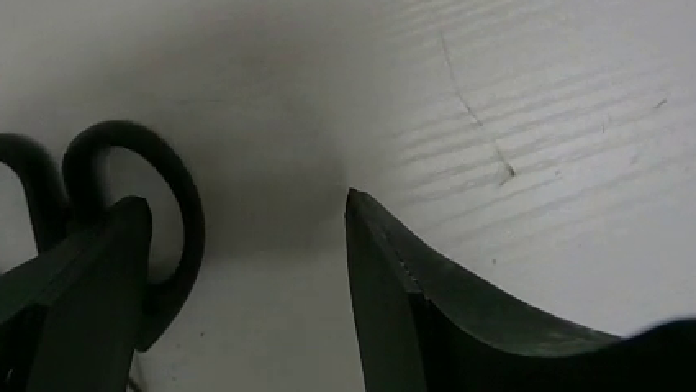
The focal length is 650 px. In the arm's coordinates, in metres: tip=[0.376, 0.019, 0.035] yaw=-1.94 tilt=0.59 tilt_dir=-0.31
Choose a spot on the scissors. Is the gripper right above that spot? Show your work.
Scissors: pixel (76, 202)
Spot straight below the gripper: (250, 189)
Offset right in the image ≈ -0.041 m
Offset up in the image ≈ -0.001 m
Image right, in the arm's axes = (cos(yaw), sin(yaw)) = (cos(-1.94), sin(-1.94)) = (-0.361, -0.933)
Image up, in the arm's axes = (-sin(yaw), cos(yaw)) = (0.933, -0.361)
Move = offset right × image right + offset up × image up = -0.041 × (-0.361, -0.933) + (-0.001) × (0.933, -0.361) = (0.014, 0.039) m
New position = tip + move = (0.376, 0.019) + (0.014, 0.039) = (0.390, 0.058) m
Length of the move = √(0.014² + 0.039²) = 0.041 m
Lined up (within 0.02 m)? 0.041 ≥ 0.02, so no
